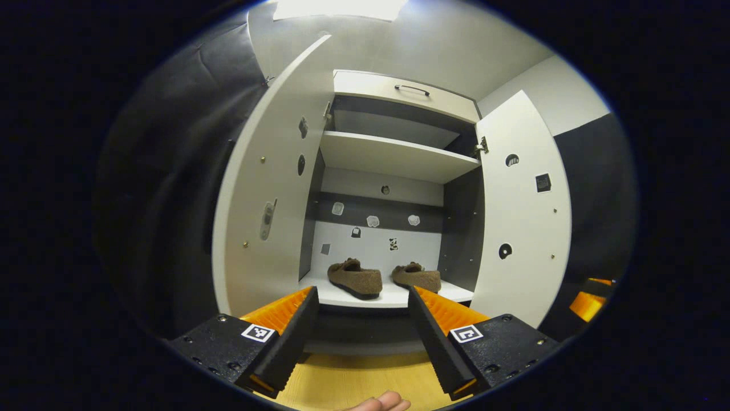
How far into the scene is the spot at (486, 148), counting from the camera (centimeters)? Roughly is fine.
Depth: 43 cm.
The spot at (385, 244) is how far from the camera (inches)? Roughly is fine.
Somewhere near 26 in.
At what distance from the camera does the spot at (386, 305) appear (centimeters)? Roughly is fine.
37 cm from the camera.
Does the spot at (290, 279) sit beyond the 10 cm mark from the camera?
Yes
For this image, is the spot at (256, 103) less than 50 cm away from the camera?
No
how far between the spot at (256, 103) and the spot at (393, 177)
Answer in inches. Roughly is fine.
approx 32 in
